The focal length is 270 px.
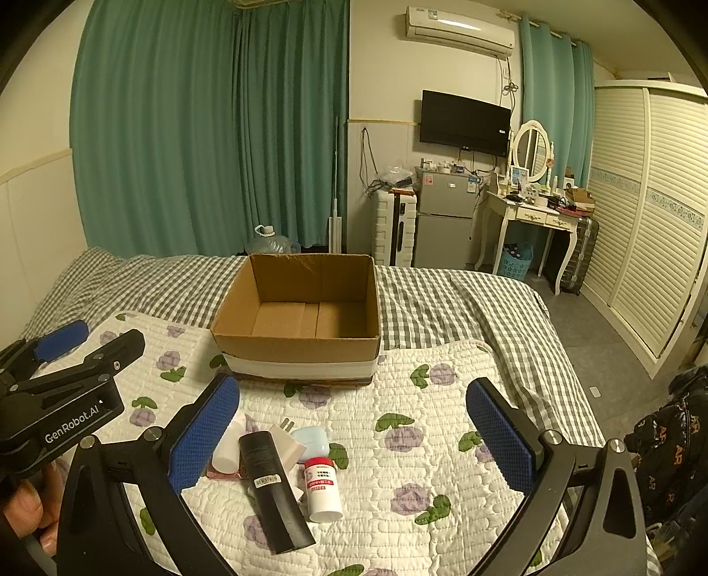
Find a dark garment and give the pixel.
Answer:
[672,443]

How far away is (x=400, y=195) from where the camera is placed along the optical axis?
168.2cm

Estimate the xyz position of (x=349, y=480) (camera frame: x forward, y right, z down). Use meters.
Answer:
(0.269, -0.006, 0.213)

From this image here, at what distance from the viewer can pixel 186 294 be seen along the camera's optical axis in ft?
1.706

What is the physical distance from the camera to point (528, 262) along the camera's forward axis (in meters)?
1.793

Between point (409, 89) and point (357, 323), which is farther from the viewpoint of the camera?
point (409, 89)

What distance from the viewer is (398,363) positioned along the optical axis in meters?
0.422

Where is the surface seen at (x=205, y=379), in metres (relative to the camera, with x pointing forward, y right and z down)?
(0.376, -0.235, 0.129)

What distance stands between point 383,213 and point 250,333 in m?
1.485

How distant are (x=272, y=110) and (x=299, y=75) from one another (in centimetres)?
38.4

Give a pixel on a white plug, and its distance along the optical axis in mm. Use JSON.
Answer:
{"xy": [288, 443], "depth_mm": 278}

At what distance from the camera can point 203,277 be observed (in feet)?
1.907

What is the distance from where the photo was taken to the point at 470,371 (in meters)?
0.391

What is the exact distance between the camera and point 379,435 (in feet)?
1.053

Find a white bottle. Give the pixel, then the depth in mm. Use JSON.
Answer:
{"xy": [228, 448], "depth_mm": 255}

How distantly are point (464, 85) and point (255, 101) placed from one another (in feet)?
5.576

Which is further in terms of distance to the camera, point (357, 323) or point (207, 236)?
point (207, 236)

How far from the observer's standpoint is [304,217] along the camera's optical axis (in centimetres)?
226.7

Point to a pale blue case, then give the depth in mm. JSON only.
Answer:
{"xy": [312, 438], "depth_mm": 313}

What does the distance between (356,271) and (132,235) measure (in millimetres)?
1300

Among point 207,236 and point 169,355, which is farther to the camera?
point 207,236

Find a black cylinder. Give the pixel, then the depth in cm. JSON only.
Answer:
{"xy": [277, 487], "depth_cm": 22.3}

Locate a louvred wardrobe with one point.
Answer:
(654, 221)
